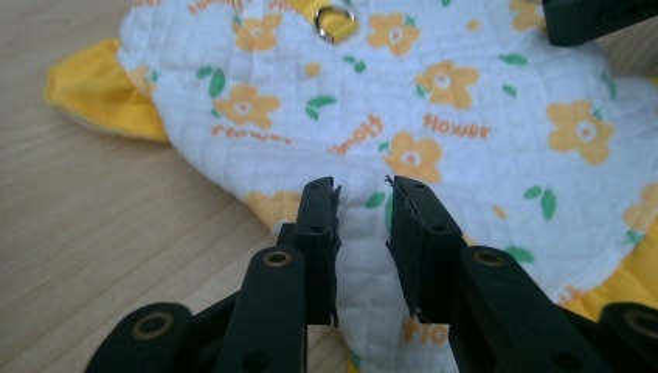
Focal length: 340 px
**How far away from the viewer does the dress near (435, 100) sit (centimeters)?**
16cm.

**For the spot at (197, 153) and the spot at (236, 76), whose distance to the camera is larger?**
The spot at (236, 76).

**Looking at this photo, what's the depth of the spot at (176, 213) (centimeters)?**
14cm.

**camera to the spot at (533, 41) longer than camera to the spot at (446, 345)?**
Yes.

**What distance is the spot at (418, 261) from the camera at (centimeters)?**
7cm.

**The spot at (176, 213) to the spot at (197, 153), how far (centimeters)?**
4cm.

